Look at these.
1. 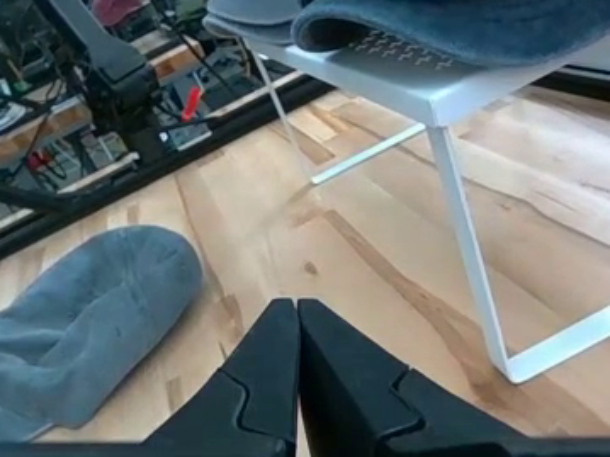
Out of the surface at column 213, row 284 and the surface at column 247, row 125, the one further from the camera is the surface at column 247, row 125.
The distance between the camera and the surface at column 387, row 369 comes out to seventy-six millimetres.
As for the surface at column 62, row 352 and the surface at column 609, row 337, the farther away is the surface at column 62, row 352.
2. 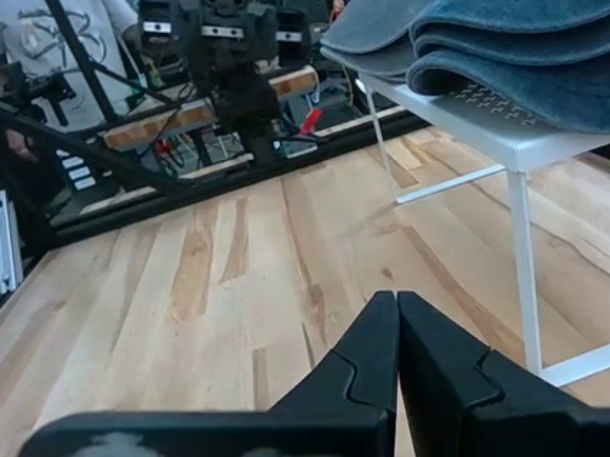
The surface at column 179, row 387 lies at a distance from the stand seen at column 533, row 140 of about three hundred twelve millimetres.
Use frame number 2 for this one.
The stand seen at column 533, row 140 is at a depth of one hundred eighty-eight millimetres.
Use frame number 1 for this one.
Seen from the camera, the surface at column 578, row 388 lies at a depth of two hundred sixty-two millimetres.
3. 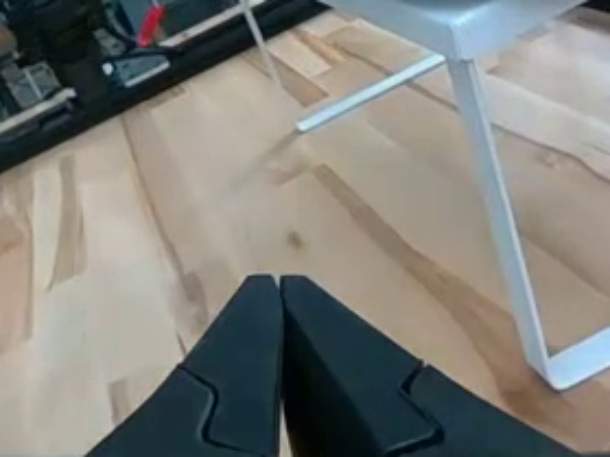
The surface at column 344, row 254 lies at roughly four hundred millimetres from the camera.
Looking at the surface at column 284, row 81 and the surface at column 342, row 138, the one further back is the surface at column 284, row 81.
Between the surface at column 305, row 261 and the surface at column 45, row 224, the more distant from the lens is the surface at column 45, row 224.
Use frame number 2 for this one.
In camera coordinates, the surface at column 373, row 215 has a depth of five hundred thirty-five millimetres.
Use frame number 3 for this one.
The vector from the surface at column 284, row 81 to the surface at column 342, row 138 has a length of one hundred fifty-three millimetres.
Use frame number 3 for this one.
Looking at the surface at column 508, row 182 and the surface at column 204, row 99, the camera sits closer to the surface at column 508, row 182.
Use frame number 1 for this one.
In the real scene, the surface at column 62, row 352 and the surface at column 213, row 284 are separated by one hundred forty millimetres, point to point.
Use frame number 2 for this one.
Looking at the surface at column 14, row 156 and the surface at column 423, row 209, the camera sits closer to the surface at column 423, row 209.
